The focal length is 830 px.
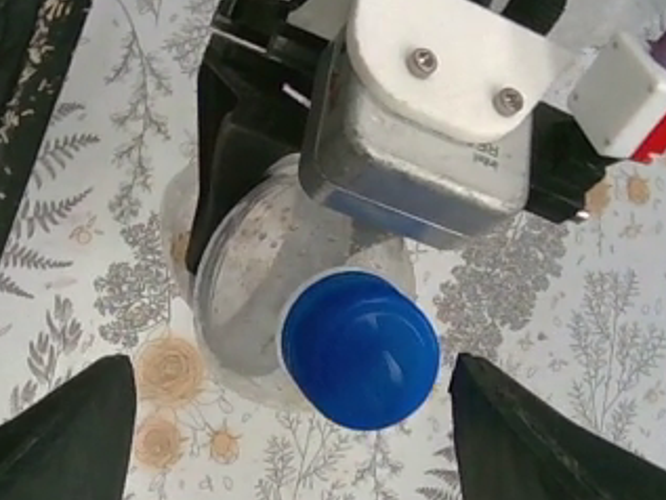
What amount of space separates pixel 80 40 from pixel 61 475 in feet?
1.33

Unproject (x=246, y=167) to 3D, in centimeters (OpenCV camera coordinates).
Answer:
(-2.5, -2.4, 23.8)

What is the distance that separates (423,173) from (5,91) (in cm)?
36.3

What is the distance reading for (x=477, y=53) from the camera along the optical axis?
0.17m

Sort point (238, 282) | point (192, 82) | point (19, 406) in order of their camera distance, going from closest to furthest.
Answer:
1. point (238, 282)
2. point (19, 406)
3. point (192, 82)

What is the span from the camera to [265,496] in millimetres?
491

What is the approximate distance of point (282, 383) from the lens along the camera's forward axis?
8.30 inches

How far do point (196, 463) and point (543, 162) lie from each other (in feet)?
1.17

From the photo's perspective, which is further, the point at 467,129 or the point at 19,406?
the point at 19,406

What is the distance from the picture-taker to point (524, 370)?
553mm

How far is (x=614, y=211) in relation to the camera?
58.1 centimetres

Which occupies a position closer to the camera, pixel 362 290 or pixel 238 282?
pixel 362 290

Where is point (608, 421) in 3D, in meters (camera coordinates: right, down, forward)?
(0.189, 0.118, 0.574)

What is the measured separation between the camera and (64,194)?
45.6 centimetres

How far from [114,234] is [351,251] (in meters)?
0.29

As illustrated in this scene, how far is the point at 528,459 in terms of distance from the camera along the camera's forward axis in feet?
0.32

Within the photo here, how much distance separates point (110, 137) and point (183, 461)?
191mm

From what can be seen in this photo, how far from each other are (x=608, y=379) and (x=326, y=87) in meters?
0.47

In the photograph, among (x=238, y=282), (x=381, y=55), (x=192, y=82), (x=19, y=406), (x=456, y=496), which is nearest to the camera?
(x=381, y=55)

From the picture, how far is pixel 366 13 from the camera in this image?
15.7 cm

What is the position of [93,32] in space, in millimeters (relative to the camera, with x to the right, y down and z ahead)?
(-136, -123, 464)

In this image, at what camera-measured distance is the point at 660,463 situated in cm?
58.9

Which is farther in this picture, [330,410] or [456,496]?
[456,496]
